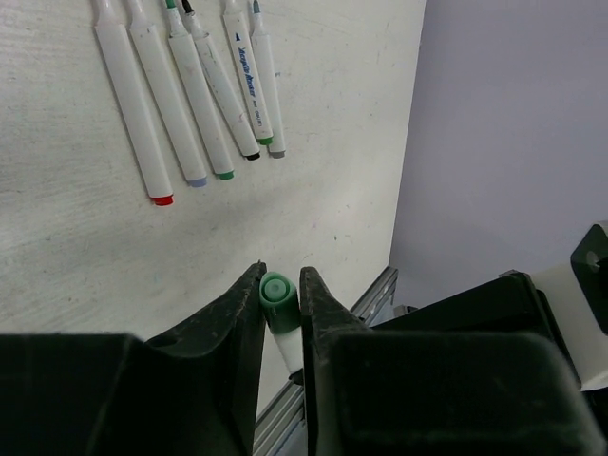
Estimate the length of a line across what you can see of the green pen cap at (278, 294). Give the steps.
Real size ≈ 2.2 cm
Edges: (274, 273), (285, 332)
Size in the image = √((285 − 274)² + (332 − 273)²) = 60 px
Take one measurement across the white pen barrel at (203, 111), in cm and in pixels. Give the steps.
Real size ≈ 8.9 cm
Edges: (179, 36), (226, 178)
Size in the image = √((226 − 179)² + (178 − 36)²) = 150 px
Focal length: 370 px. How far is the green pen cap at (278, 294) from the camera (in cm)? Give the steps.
Distance = focal length × real size / size in the image = 370 × 2.2 / 60 = 13.6 cm
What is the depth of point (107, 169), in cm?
18.7
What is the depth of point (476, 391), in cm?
3.1
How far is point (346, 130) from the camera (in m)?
0.425
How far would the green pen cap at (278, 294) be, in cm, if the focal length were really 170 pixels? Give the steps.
Distance = focal length × real size / size in the image = 170 × 2.2 / 60 = 6.2 cm
